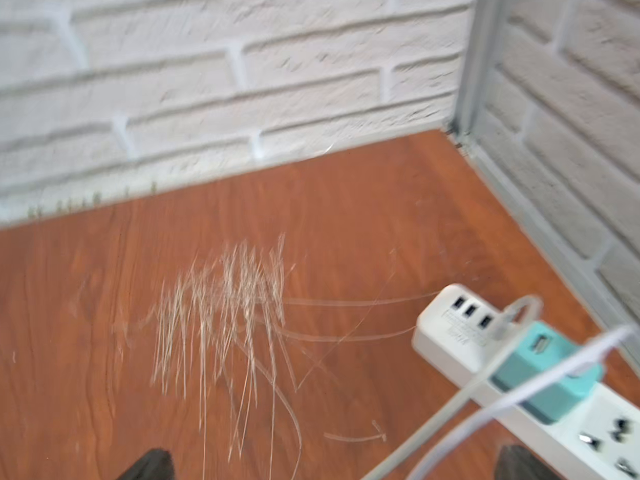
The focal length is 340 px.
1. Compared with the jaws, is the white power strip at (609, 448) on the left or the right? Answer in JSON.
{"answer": "right"}
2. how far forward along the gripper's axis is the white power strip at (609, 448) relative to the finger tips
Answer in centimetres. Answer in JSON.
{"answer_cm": 7.1}
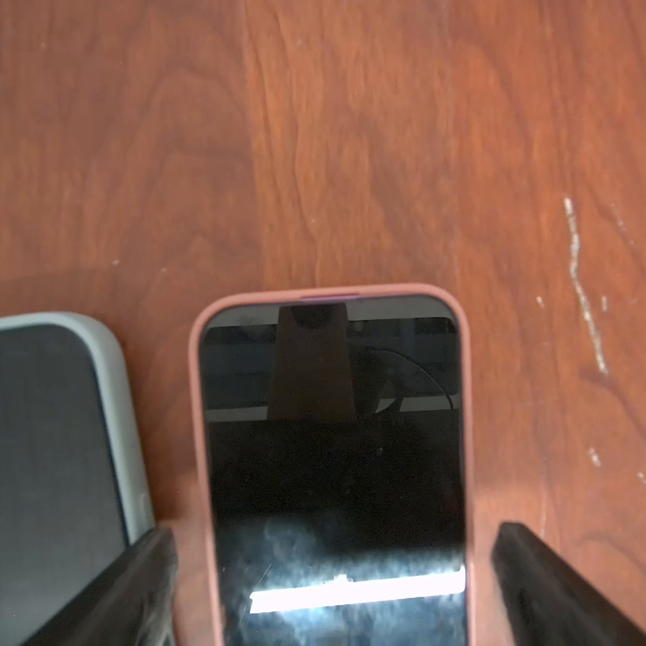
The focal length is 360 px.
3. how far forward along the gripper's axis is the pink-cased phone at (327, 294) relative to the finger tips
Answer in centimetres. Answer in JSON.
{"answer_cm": 3.5}
